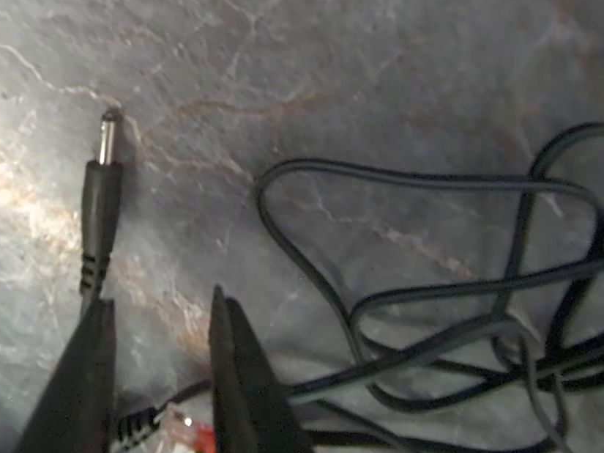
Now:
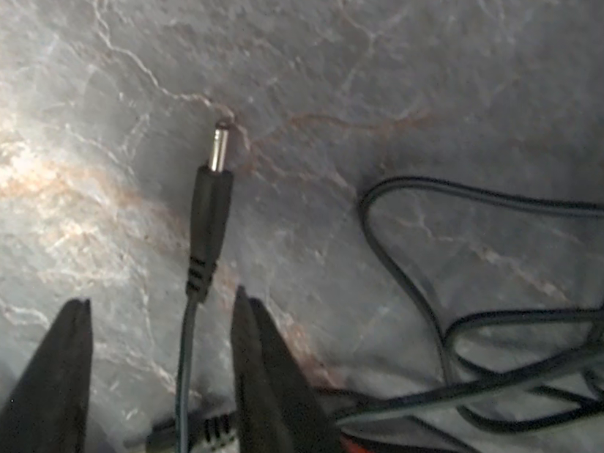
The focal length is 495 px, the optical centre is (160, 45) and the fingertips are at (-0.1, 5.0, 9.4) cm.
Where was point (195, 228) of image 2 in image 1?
[86, 224]
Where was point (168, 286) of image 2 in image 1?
[70, 285]
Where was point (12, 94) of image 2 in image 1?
out of view
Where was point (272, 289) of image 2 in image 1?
[178, 281]
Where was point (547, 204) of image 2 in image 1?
[441, 179]
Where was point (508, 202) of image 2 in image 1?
[402, 179]
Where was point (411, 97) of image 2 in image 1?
[297, 78]
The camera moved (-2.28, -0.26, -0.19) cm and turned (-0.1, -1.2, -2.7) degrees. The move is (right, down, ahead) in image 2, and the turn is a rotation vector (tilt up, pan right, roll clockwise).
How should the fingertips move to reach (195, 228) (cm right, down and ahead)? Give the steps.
In image 1: (86, 224)
Lens distortion: small
Corrected for the turn = (86, 224) rotated by (0.1, 1.2, 2.7) degrees = (88, 219)
Parallax in x = 88 - 195 = -107 px
Pixels from centre = 88 - 160 = -72 px
Depth = (focal length * move right - pixels from centre * move ahead) / parallax = (495 * (-2.28) - (-72) * (-0.19)) / (-107) = (-1128.6 - 13.68) / (-107) = -1142.28 / (-107) = 10.7 cm
Right of the camera ≈ 0.8 cm
Down from the camera ≈ 3.7 cm
From the fingertips = (right, down, depth) - fingertips = (0.8, 3.7, 10.7) - (-0.1, 5.0, 9.4) = (0.9, -1.3, 1.3) cm
Between the fingers? no
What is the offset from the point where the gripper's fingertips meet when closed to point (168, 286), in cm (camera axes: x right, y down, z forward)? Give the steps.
In image 1: (70, 285)
Lens distortion: small
Corrected for the turn = (70, 285) rotated by (0.1, 1.2, 2.7) degrees = (70, 279)
Parallax in x = 70 - 168 = -98 px
Pixels from centre = 70 - 160 = -90 px
Depth = (focal length * move right - pixels from centre * move ahead) / parallax = (495 * (-2.28) - (-90) * (-0.19)) / (-98) = (-1128.6 - 17.1) / (-98) = -1145.7 / (-98) = 11.7 cm
Right of the camera ≈ 0.2 cm
Down from the camera ≈ 5.4 cm
From the fingertips = (right, down, depth) - fingertips = (0.2, 5.4, 11.7) - (-0.1, 5.0, 9.4) = (0.3, 0.4, 2.3) cm
Between the fingers? no
